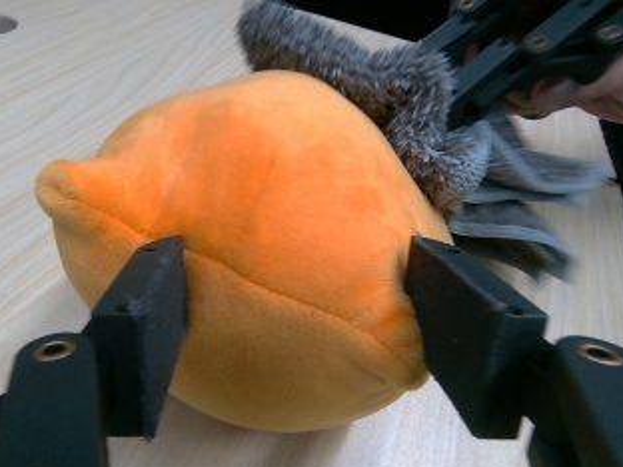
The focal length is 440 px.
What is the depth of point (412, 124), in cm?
15.1
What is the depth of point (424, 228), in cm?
12.0
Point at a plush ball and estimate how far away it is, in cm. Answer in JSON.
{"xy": [250, 166], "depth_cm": 9.6}
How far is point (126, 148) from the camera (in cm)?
10.4
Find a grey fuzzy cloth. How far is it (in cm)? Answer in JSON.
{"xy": [476, 172], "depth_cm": 14.8}
